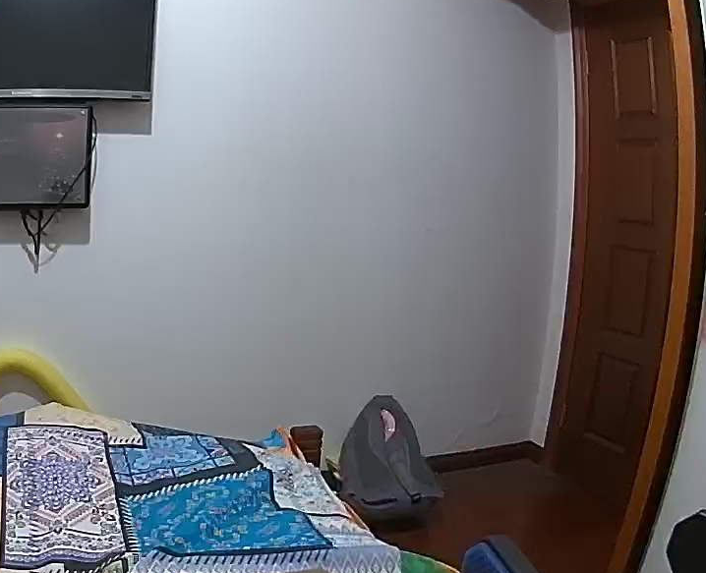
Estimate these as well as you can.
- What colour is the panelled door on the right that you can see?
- Brown
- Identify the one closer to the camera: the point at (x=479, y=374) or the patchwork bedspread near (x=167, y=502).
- The patchwork bedspread near (x=167, y=502)
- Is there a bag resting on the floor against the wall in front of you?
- Yes, there is a bag on the floor against the wall.
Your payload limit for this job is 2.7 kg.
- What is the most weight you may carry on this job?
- 2.7 kg
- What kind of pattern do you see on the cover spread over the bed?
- Patchwork with ornate, floral-looking designs
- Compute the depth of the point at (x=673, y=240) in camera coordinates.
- Approximately 2.03 m
